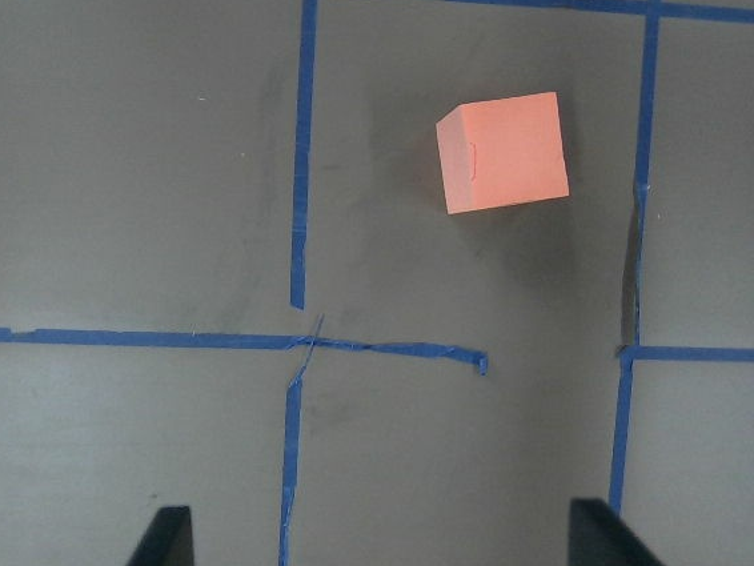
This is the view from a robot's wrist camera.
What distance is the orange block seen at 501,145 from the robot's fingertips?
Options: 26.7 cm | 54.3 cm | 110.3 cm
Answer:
26.7 cm
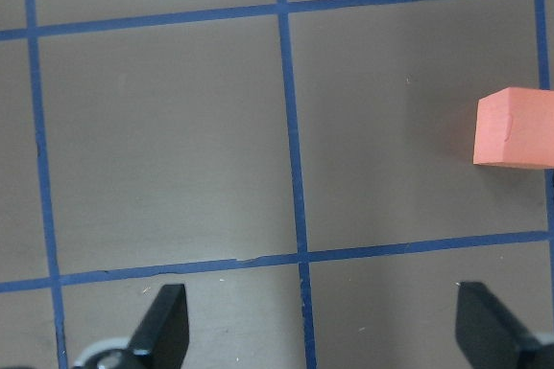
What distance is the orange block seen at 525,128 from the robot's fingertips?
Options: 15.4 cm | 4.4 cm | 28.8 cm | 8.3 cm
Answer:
28.8 cm
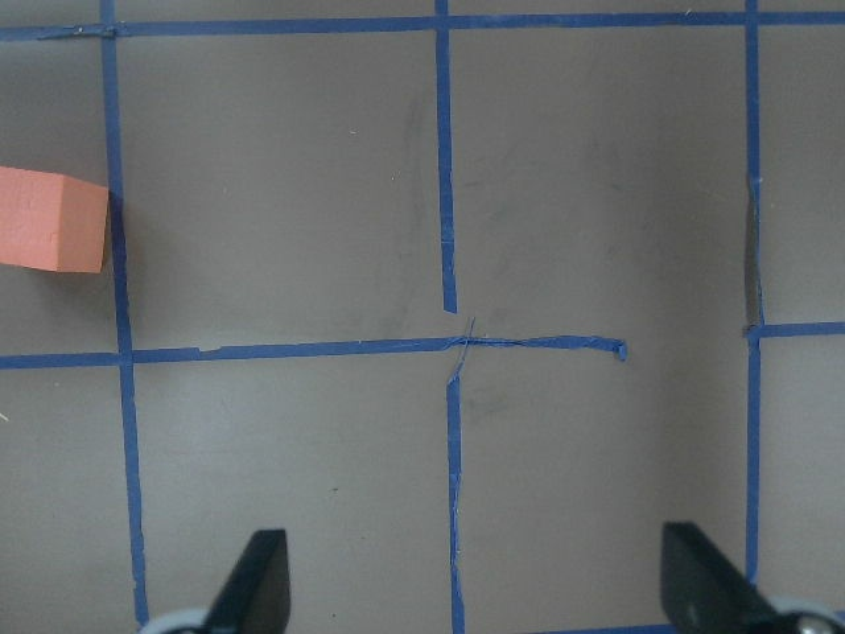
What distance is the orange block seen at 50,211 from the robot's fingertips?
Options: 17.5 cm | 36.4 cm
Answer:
36.4 cm
